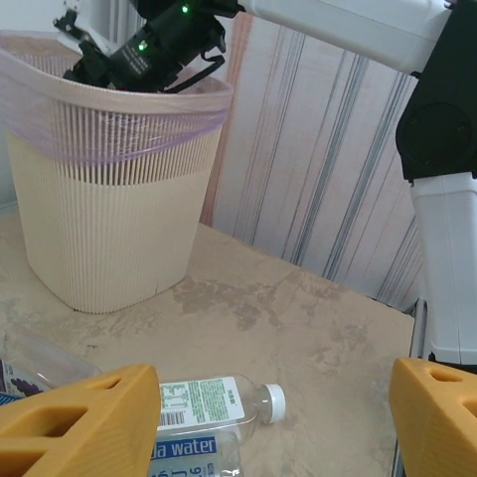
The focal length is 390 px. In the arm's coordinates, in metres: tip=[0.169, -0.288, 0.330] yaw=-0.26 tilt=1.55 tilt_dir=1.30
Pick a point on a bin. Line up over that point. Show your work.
Bin: at (111, 166)
Going straight down, the gripper lands: below the picture
Gap right in the picture ≈ -0.152 m
Gap up in the picture ≈ 0.328 m
Picture right, in the arm's axes = (cos(yaw), sin(yaw)) = (cos(-0.26), sin(-0.26)) = (0.966, -0.257)
Picture up, in the arm's axes = (-sin(yaw), cos(yaw)) = (0.257, 0.966)
Move = gap right × picture right + gap up × picture up = -0.152 × (0.966, -0.257) + 0.328 × (0.257, 0.966) = (-0.063, 0.356) m
Target = tip + move = (0.169, -0.288) + (-0.063, 0.356) = (0.106, 0.068) m
Length of the move = √((-0.063)² + 0.356²) = 0.362 m
Lined up before moving (within 0.02 m)? 0.362 ≥ 0.02, so no
